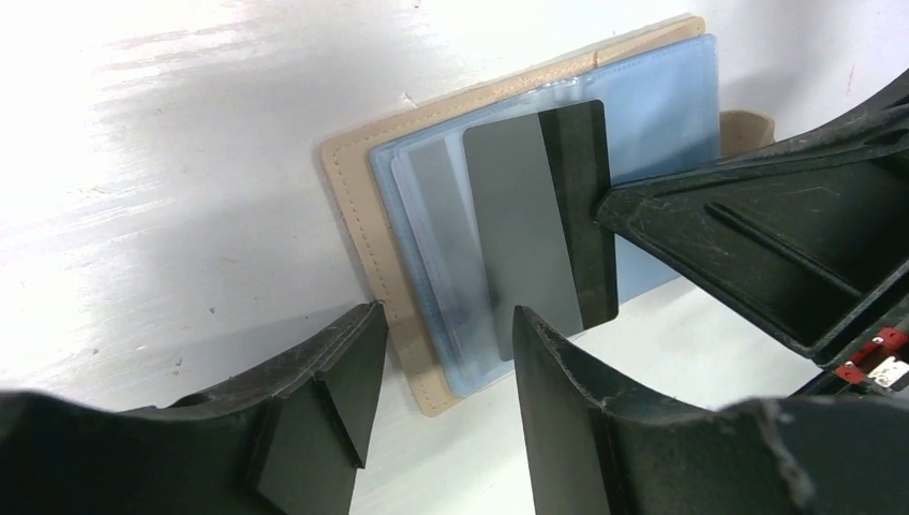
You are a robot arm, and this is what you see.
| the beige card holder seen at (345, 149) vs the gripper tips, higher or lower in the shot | Higher |
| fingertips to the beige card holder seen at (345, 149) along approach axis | 1.1 inches |
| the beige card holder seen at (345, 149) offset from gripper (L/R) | Left 1.1 inches |
